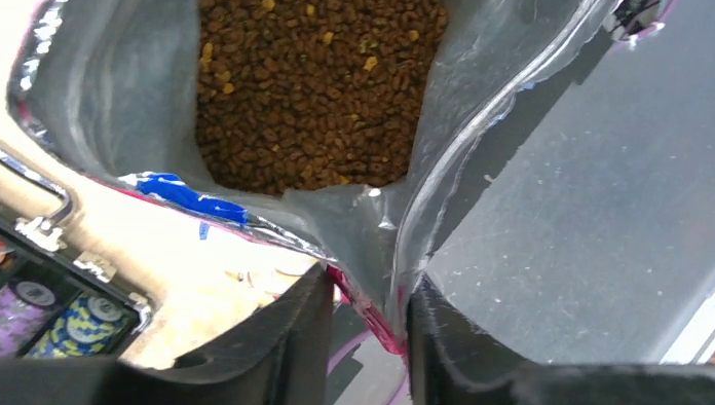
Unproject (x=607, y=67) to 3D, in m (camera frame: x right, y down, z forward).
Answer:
(0.281, -0.151, 0.469)

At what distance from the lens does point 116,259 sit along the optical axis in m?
0.391

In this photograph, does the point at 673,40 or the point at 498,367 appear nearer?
the point at 498,367

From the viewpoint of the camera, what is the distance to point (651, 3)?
0.460 metres

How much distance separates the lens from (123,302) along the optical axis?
0.365m

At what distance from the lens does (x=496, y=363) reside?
0.232ft

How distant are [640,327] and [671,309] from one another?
0.056 meters

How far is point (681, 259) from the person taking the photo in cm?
55.9

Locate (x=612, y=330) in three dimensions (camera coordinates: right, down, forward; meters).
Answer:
(0.334, 0.167, 0.550)

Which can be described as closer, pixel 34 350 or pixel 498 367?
pixel 498 367

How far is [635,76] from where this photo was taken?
481 mm

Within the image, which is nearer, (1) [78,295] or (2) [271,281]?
(1) [78,295]

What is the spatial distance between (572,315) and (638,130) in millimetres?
238

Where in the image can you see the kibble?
(310, 70)

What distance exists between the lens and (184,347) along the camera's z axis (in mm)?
421

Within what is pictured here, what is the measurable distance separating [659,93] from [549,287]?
10.51 inches

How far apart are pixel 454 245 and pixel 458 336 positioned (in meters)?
0.386

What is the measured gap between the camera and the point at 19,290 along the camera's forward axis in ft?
1.130
